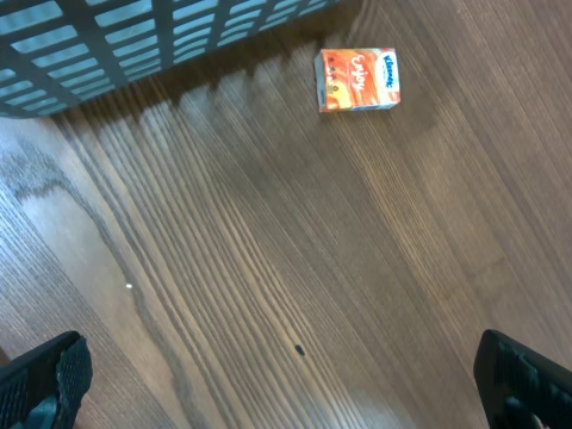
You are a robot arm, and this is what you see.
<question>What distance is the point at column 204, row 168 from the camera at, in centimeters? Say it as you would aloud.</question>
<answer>thirty-four centimetres</answer>
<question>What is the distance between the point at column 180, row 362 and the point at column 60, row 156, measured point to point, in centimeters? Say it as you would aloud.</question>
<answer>twenty centimetres</answer>
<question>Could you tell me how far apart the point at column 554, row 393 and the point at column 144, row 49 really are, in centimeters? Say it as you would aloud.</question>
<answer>twenty-five centimetres</answer>
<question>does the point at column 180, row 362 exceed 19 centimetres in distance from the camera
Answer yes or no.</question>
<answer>yes</answer>
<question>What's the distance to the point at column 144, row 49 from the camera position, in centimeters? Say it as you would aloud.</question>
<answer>twenty-three centimetres</answer>
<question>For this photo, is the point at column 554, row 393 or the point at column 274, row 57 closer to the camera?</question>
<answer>the point at column 554, row 393</answer>
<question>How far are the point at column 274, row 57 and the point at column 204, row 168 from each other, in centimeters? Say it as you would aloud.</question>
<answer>twelve centimetres</answer>
